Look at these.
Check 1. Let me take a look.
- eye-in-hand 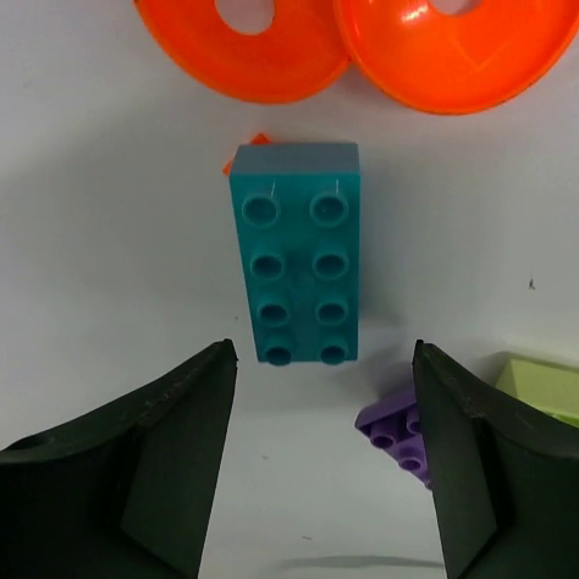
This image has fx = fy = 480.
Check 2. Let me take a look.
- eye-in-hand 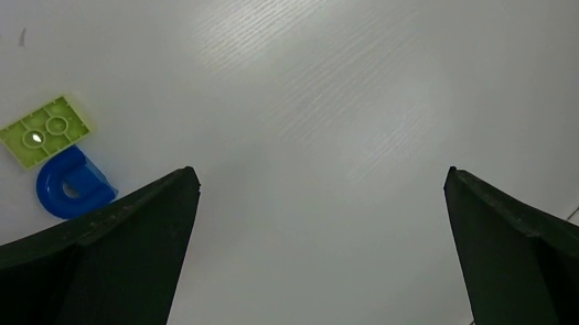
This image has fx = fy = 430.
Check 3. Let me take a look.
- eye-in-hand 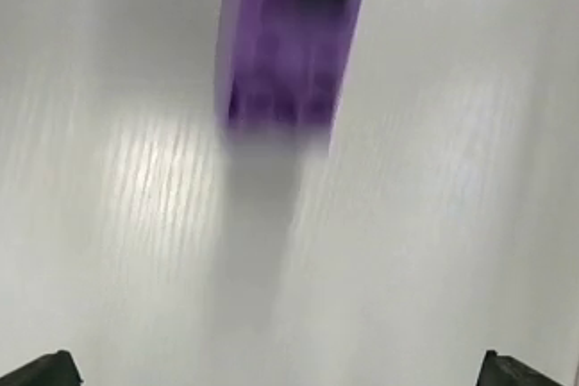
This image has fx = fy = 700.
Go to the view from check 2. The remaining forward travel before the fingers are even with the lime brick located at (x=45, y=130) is 10 centimeters.
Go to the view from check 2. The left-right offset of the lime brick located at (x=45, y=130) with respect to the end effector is 19 centimeters to the left.
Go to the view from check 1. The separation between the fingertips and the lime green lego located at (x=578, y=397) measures 8 centimeters.
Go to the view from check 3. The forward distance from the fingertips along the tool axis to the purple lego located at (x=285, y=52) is 7 centimeters.
